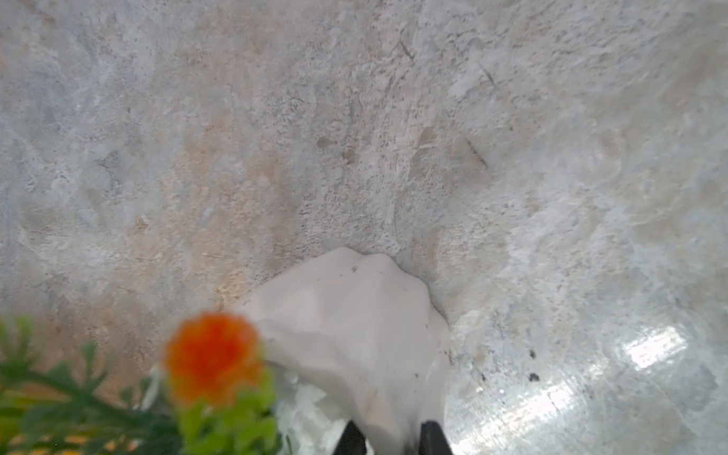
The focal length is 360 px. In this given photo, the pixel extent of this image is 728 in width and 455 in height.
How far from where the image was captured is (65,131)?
0.20m

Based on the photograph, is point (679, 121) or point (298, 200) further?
point (298, 200)

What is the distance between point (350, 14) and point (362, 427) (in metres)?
0.14

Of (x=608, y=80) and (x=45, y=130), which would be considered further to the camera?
(x=45, y=130)

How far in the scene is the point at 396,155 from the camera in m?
0.15

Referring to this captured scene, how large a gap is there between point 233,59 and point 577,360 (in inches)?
7.52

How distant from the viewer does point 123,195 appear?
0.640ft

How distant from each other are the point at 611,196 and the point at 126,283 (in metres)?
0.23

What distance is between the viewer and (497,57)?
134mm

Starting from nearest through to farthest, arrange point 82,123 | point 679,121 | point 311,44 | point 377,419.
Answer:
point 377,419 → point 679,121 → point 311,44 → point 82,123

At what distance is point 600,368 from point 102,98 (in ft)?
0.85

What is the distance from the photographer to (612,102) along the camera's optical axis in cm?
12.3

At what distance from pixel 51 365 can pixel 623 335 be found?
0.30 meters

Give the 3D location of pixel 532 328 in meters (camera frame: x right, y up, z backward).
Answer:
(0.070, -0.039, -0.141)

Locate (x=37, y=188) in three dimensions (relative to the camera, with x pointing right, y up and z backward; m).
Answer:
(-0.176, 0.019, -0.212)

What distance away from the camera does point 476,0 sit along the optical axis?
0.439ft

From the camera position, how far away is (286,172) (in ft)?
0.55

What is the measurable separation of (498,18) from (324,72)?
72 mm

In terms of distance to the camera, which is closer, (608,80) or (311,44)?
(608,80)

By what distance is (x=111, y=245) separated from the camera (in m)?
0.20

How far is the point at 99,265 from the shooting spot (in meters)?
0.21

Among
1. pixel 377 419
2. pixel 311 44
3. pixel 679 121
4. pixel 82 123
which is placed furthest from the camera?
pixel 82 123

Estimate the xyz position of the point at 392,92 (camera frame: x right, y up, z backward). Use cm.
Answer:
(1.2, 5.1, -14.7)
